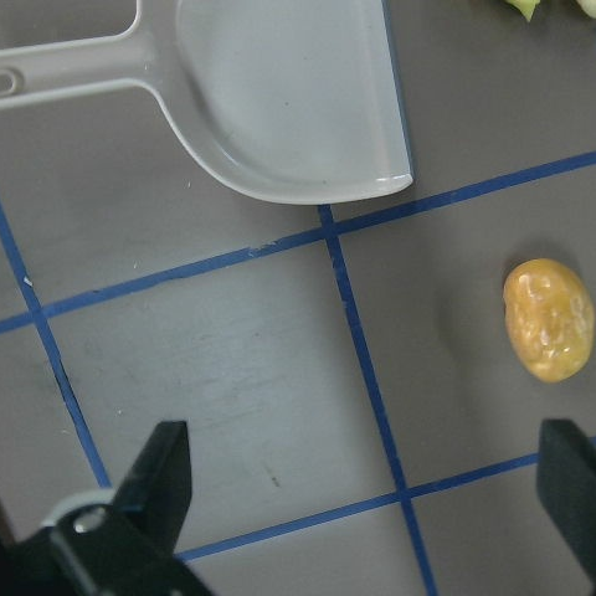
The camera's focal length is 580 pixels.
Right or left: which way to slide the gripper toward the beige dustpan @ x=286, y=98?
left

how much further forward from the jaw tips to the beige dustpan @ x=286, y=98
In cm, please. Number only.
30.1

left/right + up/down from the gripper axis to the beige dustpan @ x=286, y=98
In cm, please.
left by 4.5 and up by 12.5

